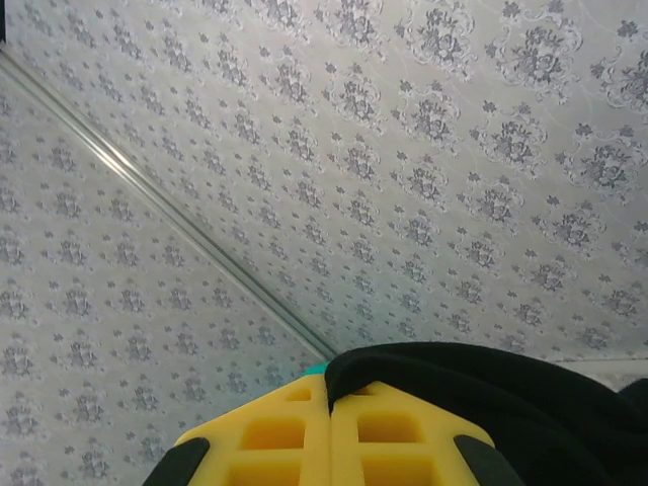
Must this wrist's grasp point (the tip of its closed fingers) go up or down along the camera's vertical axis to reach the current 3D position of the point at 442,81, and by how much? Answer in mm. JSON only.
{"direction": "up", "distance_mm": 197}

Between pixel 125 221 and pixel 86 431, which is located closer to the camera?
pixel 86 431

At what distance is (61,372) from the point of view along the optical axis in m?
0.625

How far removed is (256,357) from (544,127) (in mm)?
681

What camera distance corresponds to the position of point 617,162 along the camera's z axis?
37.1 cm

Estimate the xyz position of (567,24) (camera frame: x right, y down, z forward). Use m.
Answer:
(0.196, -0.177, 0.316)

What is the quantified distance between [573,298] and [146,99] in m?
0.679

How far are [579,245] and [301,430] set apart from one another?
0.483 metres

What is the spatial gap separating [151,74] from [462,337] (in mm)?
645

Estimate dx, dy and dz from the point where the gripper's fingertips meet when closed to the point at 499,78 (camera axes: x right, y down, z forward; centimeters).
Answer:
(16.2, -19.0, 27.4)

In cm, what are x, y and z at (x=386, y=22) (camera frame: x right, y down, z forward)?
(5.9, -21.2, 37.7)

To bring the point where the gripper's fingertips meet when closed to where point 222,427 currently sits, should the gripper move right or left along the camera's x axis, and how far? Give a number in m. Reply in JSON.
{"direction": "left", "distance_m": 0.019}

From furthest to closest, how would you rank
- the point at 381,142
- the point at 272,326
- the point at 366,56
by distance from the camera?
1. the point at 272,326
2. the point at 381,142
3. the point at 366,56

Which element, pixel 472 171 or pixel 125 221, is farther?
pixel 125 221

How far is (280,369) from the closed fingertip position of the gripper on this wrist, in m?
0.814

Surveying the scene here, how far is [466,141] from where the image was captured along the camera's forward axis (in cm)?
42.6

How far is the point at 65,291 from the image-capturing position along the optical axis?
659 millimetres

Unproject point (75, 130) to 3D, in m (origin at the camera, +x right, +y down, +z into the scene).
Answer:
(-0.464, -0.211, 0.727)

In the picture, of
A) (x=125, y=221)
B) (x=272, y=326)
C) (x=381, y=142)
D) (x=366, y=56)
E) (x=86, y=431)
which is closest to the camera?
(x=366, y=56)

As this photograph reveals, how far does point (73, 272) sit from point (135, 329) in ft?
0.467

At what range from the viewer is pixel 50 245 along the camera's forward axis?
0.662m

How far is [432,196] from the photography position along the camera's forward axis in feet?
1.636

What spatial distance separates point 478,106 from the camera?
39.4cm

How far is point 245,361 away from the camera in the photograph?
81.8 centimetres

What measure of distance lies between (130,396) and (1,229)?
34.3 centimetres

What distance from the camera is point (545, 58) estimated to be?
0.339 meters
